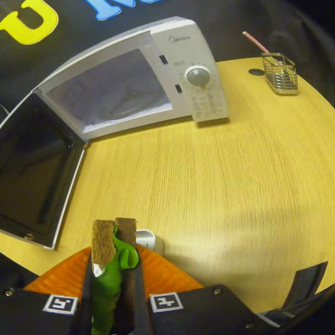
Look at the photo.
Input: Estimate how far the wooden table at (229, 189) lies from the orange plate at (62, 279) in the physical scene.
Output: approximately 0.276 m
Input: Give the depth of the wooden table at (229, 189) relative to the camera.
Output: approximately 0.299 m
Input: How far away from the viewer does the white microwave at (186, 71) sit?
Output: approximately 0.281 m
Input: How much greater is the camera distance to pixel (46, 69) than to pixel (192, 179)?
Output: approximately 0.304 m
